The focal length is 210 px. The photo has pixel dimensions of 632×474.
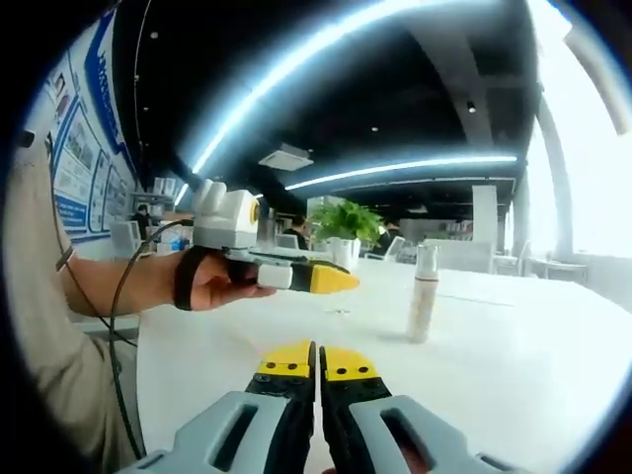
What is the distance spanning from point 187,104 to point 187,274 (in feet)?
11.488

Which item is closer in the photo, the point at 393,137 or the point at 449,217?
the point at 393,137

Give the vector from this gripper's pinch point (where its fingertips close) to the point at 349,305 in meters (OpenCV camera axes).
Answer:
(0.034, 0.059, 0.243)

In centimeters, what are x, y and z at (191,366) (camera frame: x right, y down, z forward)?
(-11.6, 10.7, 13.1)

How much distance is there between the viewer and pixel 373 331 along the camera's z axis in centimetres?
26.0

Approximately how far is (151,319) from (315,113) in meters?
3.110

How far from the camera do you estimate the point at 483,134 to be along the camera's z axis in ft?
7.126

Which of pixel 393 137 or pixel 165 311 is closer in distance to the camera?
pixel 165 311

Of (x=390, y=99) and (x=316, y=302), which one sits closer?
(x=316, y=302)

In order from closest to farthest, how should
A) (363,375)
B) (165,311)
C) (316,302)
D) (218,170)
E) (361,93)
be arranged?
(363,375)
(165,311)
(316,302)
(361,93)
(218,170)

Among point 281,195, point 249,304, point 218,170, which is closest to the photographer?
point 249,304

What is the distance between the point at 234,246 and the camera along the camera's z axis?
0.652ft

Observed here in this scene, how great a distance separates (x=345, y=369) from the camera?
7.9 centimetres

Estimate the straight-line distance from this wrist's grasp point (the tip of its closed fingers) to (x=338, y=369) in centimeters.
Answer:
4.9

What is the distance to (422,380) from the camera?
143 mm

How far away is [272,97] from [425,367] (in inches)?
120.78

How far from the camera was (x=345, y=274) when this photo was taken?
0.212m

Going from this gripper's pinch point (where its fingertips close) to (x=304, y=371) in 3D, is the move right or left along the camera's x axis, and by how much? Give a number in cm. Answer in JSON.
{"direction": "left", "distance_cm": 1.9}

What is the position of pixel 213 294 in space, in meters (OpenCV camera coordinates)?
(-0.126, 0.059, 0.210)

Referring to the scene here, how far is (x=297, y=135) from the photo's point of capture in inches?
126.86

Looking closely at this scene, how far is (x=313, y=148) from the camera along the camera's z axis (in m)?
3.611

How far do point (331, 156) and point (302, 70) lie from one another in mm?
2121

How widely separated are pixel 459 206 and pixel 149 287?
5860mm

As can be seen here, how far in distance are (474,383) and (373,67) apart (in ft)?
8.351

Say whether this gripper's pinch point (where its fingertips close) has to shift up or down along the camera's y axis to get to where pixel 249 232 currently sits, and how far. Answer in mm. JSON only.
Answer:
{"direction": "up", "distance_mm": 68}

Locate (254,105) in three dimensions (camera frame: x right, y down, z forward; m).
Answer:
(-0.999, -1.974, 2.401)

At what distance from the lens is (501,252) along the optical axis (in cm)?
371.1
